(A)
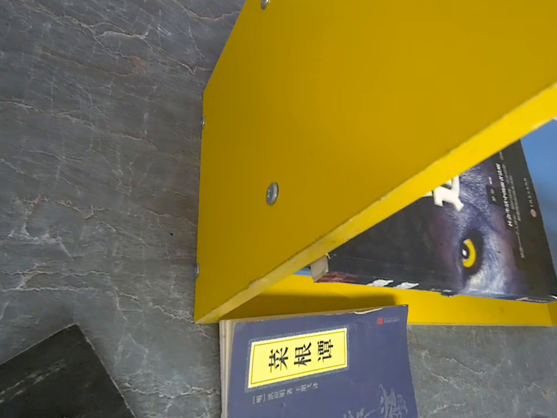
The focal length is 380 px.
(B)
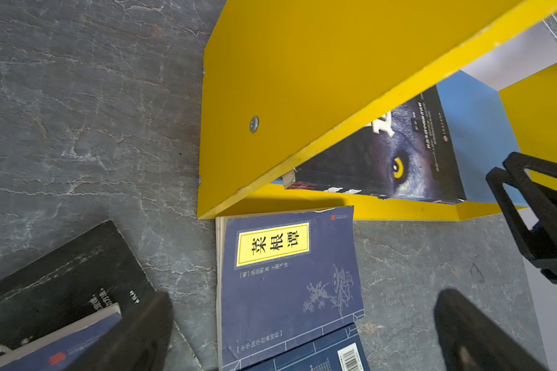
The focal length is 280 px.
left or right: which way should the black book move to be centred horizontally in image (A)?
Left
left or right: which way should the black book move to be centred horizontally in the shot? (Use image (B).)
Left
